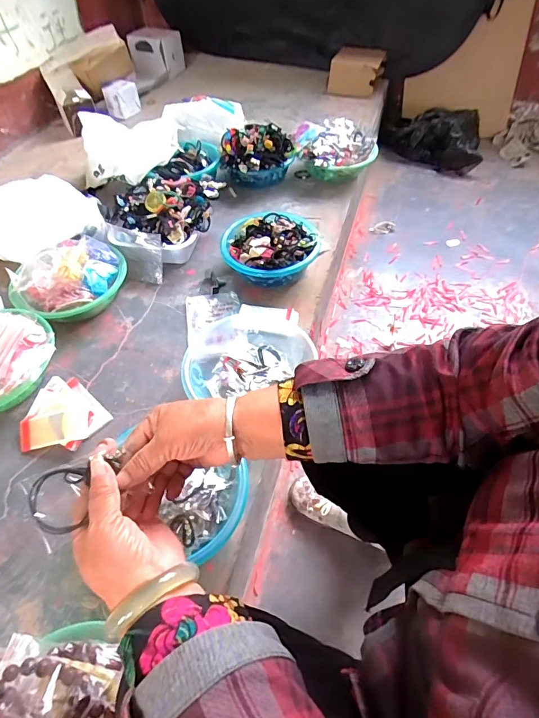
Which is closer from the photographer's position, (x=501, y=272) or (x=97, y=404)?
(x=97, y=404)

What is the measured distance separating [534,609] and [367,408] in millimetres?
170

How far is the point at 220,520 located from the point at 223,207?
86.3cm

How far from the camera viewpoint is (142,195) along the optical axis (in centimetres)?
95.3

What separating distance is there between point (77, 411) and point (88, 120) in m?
0.872

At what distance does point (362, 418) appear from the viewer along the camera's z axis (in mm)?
339

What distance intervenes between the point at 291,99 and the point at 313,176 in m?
0.676

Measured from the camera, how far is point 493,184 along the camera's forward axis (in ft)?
4.974

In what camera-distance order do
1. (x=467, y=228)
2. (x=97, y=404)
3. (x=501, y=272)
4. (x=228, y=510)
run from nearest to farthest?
(x=228, y=510) → (x=97, y=404) → (x=501, y=272) → (x=467, y=228)

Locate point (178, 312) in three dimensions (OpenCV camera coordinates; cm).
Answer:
(-20.6, -10.6, 89.7)

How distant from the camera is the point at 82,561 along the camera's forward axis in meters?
0.303

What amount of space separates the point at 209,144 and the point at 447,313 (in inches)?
34.10

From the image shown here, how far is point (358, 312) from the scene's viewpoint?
113.0 cm

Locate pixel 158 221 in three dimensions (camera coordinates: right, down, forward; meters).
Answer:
(-0.258, -0.321, 0.917)

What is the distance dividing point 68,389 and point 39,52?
152.2cm

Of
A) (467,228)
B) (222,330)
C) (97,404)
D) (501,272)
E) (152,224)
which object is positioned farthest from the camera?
(467,228)

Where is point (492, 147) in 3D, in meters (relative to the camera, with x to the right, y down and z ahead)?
(0.927, -0.882, 1.636)

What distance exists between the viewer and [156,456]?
1.116 ft

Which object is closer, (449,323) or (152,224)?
(152,224)

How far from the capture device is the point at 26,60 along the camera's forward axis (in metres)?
1.434

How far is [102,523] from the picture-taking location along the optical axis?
12.01 inches

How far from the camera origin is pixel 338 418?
335 millimetres

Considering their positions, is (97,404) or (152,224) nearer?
(97,404)
